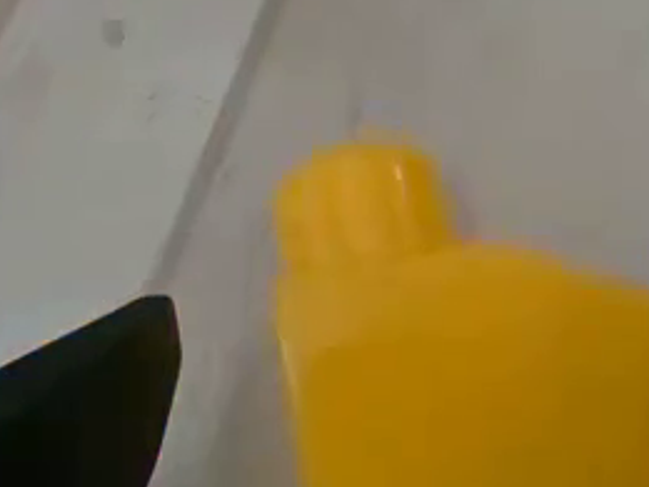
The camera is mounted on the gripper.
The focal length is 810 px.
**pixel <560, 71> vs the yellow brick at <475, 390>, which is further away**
pixel <560, 71>

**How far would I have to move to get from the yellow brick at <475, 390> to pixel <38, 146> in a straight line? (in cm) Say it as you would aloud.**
nine centimetres

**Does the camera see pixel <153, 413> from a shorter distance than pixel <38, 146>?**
yes

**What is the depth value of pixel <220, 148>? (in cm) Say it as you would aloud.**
fifteen centimetres

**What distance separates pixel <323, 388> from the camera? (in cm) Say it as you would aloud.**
eleven centimetres

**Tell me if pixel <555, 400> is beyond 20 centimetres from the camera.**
no

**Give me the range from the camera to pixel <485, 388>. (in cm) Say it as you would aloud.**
ten centimetres

